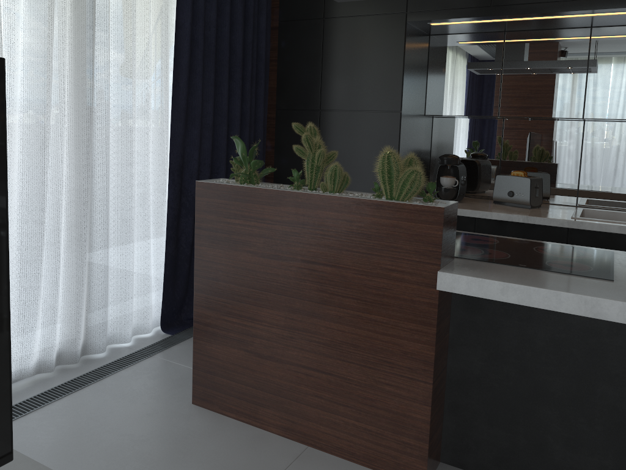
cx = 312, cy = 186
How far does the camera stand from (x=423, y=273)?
177cm

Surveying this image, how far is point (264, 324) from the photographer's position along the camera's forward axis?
2.10 metres

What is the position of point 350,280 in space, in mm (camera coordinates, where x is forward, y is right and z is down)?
(1908, 133, 331)

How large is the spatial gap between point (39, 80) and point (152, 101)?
71 centimetres

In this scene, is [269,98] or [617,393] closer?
[617,393]

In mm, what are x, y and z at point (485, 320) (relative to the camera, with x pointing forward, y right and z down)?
(1866, 595, 463)

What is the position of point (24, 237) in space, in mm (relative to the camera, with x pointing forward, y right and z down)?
(2377, -1272, 224)

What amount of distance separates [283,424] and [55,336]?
1.19m

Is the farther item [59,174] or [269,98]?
[269,98]

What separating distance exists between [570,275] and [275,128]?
245 cm

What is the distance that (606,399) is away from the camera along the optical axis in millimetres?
1700

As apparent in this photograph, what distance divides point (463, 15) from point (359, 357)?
6.97ft

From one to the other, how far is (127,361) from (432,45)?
8.97ft

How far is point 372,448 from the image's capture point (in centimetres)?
192

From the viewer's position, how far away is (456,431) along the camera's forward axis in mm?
1943

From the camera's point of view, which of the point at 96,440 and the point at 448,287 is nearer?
the point at 448,287

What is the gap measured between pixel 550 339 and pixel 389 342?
52cm

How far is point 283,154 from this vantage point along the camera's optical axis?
3799 millimetres

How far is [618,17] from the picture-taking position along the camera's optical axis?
9.70ft

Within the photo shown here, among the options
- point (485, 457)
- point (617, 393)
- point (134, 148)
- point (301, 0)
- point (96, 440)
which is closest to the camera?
point (617, 393)

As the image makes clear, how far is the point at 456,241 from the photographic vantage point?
220cm

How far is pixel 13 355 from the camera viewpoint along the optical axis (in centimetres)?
237

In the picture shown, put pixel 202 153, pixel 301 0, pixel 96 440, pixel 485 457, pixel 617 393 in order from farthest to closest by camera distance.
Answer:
pixel 301 0 → pixel 202 153 → pixel 96 440 → pixel 485 457 → pixel 617 393
